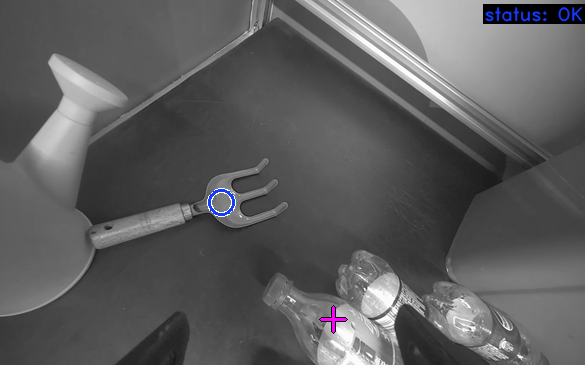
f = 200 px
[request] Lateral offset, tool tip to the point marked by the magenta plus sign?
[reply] 0.042 metres to the right
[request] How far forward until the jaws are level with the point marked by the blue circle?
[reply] 0.158 metres
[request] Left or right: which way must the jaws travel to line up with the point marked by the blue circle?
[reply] Left
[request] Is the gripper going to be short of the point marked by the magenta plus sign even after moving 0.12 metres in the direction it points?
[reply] Nope
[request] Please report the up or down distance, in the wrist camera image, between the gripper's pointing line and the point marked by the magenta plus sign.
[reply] 0.090 metres down
